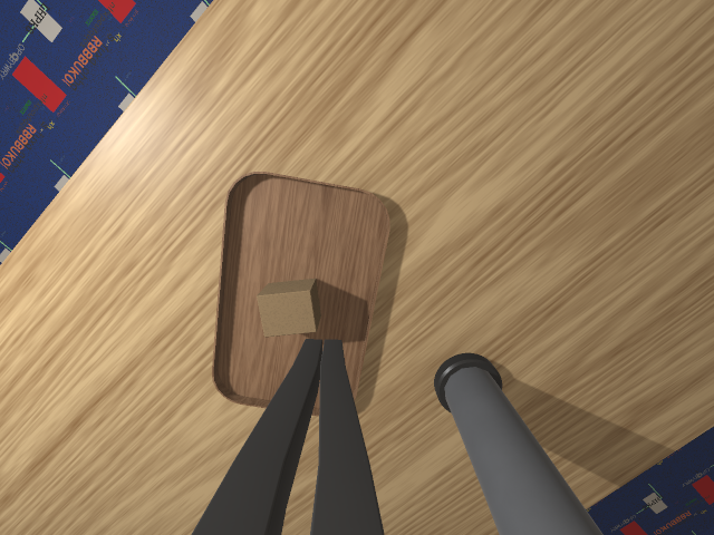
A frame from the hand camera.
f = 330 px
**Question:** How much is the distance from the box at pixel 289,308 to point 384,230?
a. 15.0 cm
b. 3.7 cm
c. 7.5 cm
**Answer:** a

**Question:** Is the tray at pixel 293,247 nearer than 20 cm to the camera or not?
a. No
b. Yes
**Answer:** a

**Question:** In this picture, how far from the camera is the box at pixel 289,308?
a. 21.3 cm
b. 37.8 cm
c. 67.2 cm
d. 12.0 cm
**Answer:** b

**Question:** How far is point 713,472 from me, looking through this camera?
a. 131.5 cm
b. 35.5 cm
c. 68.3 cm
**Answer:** a

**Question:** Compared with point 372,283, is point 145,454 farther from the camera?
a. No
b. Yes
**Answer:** b

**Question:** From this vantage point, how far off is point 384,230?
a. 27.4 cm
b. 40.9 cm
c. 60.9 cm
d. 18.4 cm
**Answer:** b

